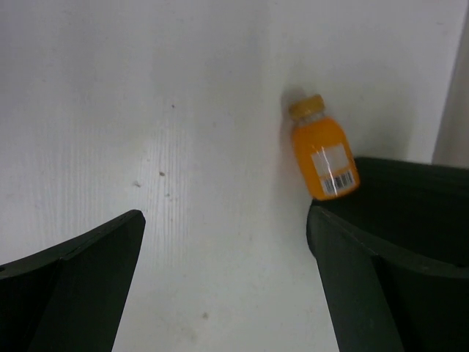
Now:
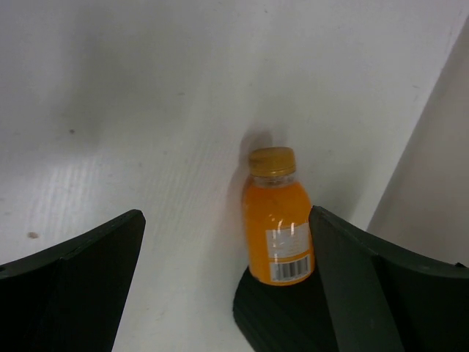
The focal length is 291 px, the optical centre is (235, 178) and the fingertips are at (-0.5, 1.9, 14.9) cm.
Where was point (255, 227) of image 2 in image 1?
[303, 157]
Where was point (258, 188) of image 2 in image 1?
[300, 128]
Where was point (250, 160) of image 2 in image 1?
[289, 110]
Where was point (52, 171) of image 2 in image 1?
[166, 132]
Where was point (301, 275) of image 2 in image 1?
[348, 186]
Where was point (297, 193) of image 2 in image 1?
[329, 123]
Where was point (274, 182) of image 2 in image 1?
[310, 121]
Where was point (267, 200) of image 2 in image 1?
[307, 134]
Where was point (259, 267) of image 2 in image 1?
[314, 186]
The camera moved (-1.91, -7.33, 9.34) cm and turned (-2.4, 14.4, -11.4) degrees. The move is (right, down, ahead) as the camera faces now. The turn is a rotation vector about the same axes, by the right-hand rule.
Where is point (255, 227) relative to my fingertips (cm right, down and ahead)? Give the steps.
Same point in image 1: (303, 157)
Lens distortion: small
With the camera's turn undone = (303, 157) rotated by (2.4, -14.4, 11.4) degrees = (233, 152)
Disparity in y = 152 - 227 = -75 px
Pixels from centre = 152 - 178 = -26 px
Depth = (focal length × move down - pixels from centre × move ahead) / disparity = (291 × (-7.33) - (-26) × 9.34) / (-75) = (-2133.03 - (-242.84)) / (-75) = -1890.19 / (-75) = 25.2 cm
Right of the camera = (x - centre x) × depth / focal length = (255 - 235) × 25.2 / 291 = 1.7 cm
Down from the camera = (y - centre y) × depth / focal length = (227 - 178) × 25.2 / 291 = 4.2 cm
Offset = (right, down, depth) - fingertips = (1.7, 4.2, 25.2) - (-0.5, 1.9, 14.9) = (2.2, 2.3, 10.3) cm
Between the fingers? no
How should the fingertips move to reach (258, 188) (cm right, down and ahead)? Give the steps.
Same point in image 1: (300, 128)
Lens distortion: small
With the camera's turn undone = (300, 128) rotated by (2.4, -14.4, 11.4) degrees = (236, 123)
Disparity in y = 123 - 188 = -65 px
Pixels from centre = 123 - 178 = -55 px
Depth = (focal length × move down - pixels from centre × move ahead) / disparity = (291 × (-7.33) - (-55) × 9.34) / (-65) = (-2133.03 - (-513.7)) / (-65) = -1619.33 / (-65) = 24.9 cm
Right of the camera = (x - centre x) × depth / focal length = (258 - 235) × 24.9 / 291 = 2.0 cm
Down from the camera = (y - centre y) × depth / focal length = (188 - 178) × 24.9 / 291 = 0.9 cm
Offset = (right, down, depth) - fingertips = (2.0, 0.9, 24.9) - (-0.5, 1.9, 14.9) = (2.5, -1.0, 10.0) cm
Between the fingers? no
